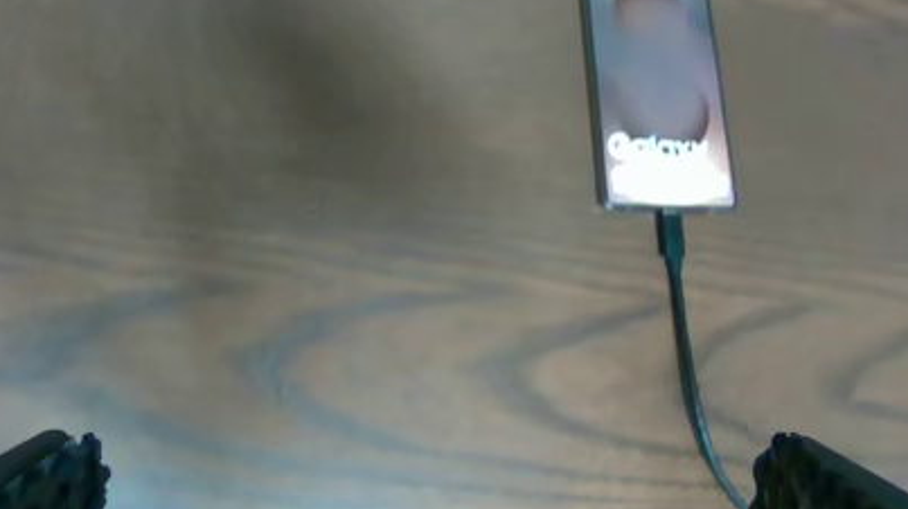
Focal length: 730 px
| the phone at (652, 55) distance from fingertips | 354mm. |
